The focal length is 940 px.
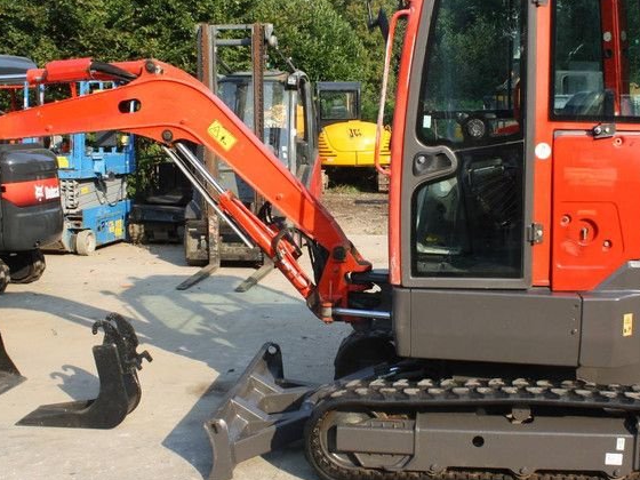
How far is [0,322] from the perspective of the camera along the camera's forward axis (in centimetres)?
902

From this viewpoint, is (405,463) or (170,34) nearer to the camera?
(405,463)

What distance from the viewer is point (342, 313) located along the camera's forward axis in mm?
5939

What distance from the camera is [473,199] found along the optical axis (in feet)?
15.9

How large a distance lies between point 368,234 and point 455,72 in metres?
9.62

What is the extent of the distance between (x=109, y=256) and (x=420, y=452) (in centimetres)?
854

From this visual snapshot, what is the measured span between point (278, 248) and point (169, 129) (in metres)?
1.01

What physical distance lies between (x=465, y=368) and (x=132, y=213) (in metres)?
9.28

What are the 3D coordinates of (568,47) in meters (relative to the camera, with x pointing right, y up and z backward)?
(1.26, 0.97, -4.69)

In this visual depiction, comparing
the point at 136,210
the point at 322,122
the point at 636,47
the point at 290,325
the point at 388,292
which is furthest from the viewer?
the point at 322,122

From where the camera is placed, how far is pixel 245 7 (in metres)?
16.5

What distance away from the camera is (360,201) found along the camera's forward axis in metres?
18.6

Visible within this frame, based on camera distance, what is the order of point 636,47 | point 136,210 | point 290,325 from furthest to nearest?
point 136,210 > point 290,325 > point 636,47

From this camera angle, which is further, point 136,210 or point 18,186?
point 136,210

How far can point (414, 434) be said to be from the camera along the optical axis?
16.1ft

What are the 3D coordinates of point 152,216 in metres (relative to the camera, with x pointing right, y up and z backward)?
(-2.39, 0.34, -13.54)

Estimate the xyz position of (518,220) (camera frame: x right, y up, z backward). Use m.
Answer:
(1.01, 0.10, -4.77)

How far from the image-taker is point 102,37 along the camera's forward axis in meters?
15.7

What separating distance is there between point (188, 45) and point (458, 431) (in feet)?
40.1

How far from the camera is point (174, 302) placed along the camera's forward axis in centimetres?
991

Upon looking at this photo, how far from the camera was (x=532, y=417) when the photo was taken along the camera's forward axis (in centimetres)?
489

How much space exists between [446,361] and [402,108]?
1.45 m
